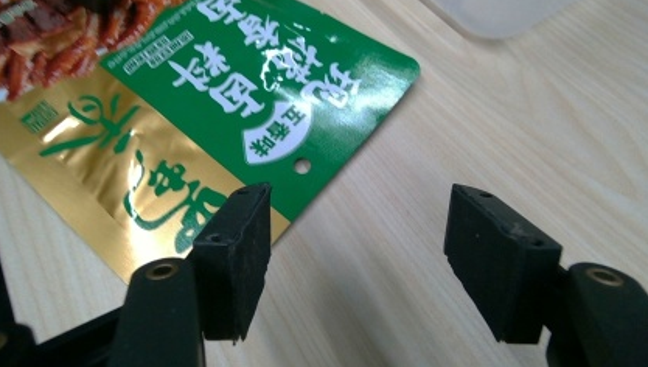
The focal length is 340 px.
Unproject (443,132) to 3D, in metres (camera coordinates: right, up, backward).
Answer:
(0.058, 0.024, -0.162)

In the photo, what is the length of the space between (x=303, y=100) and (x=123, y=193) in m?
0.09

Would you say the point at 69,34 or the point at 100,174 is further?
the point at 69,34

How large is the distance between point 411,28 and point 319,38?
2.16 inches

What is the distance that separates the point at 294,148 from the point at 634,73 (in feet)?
0.61

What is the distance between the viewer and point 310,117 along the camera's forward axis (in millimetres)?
162

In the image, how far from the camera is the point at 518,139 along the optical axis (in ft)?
0.53

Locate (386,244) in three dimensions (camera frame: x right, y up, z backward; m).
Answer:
(0.026, -0.025, -0.139)

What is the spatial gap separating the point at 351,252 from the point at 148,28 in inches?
6.30

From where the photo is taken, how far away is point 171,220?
0.14 metres

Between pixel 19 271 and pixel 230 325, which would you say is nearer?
pixel 230 325

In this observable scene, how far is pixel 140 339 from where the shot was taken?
50 millimetres

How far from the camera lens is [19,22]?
0.17 metres

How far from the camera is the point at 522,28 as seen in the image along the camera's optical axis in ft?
0.63

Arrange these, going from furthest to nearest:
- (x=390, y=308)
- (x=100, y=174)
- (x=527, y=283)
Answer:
(x=100, y=174)
(x=390, y=308)
(x=527, y=283)

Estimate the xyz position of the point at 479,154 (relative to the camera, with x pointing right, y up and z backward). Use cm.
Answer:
(7.3, 1.3, -15.7)

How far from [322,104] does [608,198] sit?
13.5cm

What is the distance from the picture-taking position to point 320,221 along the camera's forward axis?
0.472 feet

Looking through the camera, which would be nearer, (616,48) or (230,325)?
(230,325)

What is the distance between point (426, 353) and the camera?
12.2 cm

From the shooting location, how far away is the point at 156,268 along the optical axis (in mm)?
66

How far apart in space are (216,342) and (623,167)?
192mm

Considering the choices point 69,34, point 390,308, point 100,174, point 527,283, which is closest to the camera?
point 527,283
